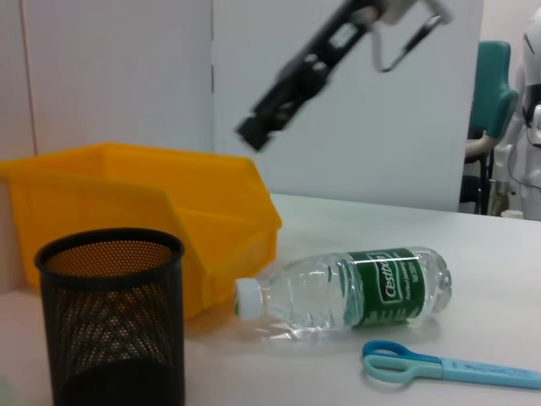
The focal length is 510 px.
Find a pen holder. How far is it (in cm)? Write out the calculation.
Location: (111, 314)
Edges: (44, 317), (183, 316)
Apparent span = sqrt((183 - 44)^2 + (317 - 316)^2) = 139 px
True span: about 7.7 cm
Depth = focal length * true span / apparent span = 510 * 7.7 / 139 = 28.3 cm
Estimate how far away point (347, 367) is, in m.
0.372
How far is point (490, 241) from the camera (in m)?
0.643
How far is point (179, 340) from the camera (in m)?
0.315
